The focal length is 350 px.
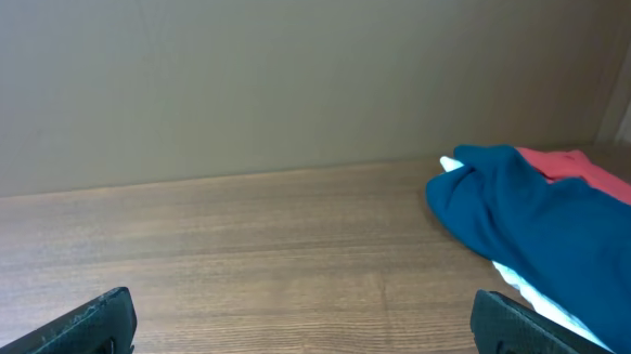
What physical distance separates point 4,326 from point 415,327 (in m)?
0.410

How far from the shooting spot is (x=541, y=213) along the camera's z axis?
0.370 metres

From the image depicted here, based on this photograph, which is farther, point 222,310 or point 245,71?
point 245,71

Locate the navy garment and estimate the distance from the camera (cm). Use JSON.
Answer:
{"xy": [541, 222], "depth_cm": 35.7}

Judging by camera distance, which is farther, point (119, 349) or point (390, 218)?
point (390, 218)

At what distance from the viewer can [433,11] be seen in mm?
522

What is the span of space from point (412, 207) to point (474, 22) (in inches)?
11.79

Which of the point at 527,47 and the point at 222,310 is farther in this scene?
the point at 527,47

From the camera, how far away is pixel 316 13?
517mm

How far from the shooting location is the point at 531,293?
1.047 feet

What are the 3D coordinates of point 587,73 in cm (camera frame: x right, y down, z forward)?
(44.4, -17.0, 57.5)

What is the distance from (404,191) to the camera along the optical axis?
530mm

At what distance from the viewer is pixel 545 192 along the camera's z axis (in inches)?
15.89

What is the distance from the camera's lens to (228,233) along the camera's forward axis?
47.0cm

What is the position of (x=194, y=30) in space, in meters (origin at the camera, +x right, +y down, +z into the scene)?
(-0.181, -0.219, 0.523)

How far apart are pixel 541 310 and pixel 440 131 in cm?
37.0

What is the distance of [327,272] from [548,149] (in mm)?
494

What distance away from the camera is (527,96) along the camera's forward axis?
591mm
